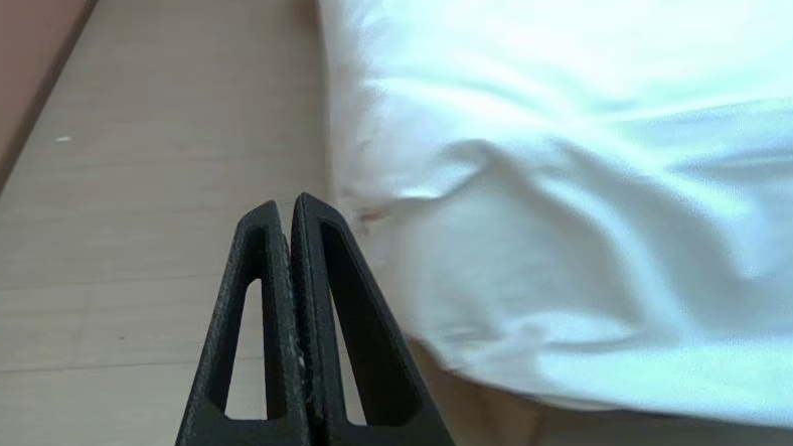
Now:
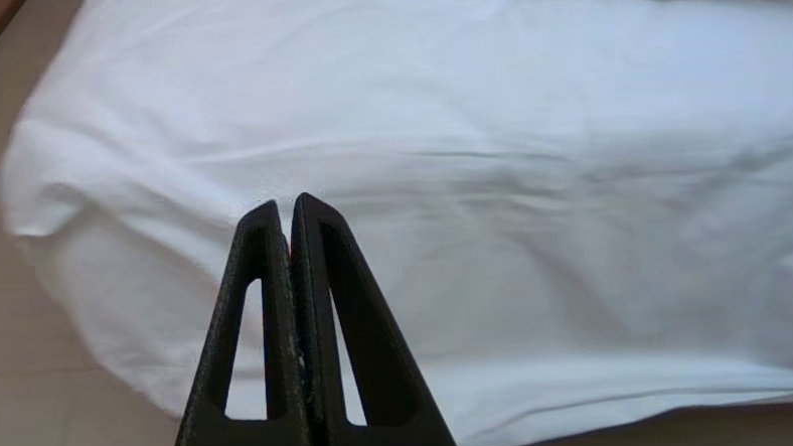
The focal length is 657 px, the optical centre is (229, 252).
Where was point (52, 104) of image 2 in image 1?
[420, 63]
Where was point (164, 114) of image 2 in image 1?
[566, 70]
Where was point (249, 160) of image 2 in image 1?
[670, 117]
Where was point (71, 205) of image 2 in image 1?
[470, 166]
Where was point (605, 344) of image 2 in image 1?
out of view
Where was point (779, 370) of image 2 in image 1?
out of view
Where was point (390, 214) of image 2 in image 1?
out of view
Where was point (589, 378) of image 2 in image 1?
out of view
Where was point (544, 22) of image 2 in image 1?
out of view
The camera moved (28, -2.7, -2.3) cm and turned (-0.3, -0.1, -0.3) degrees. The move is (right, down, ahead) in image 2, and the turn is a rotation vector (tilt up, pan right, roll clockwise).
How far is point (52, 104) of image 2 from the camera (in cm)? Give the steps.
In image 1: (420, 63)
Lens distortion: small
With the camera's turn undone = (420, 63) rotated by (0.3, 0.1, 0.3) degrees = (423, 60)
Disparity in x = 423 - 52 = 371 px
Pixels from centre = 423 - 229 = 194 px
Depth = (focal length · move right - pixels from centre · move ahead) / disparity = (657 · 28 - 194 · (-2.3)) / 371 = (18396 - (-446.2)) / 371 = 18842.2 / 371 = 50.8 cm
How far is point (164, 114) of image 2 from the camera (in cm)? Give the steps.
In image 1: (566, 70)
Lens distortion: small
With the camera's turn undone = (566, 70) rotated by (0.3, 0.1, 0.3) degrees = (569, 68)
Disparity in x = 569 - 164 = 405 px
Pixels from centre = 569 - 229 = 340 px
Depth = (focal length · move right - pixels from centre · move ahead) / disparity = (657 · 28 - 340 · (-2.3)) / 405 = (18396 - (-782)) / 405 = 19178 / 405 = 47.4 cm
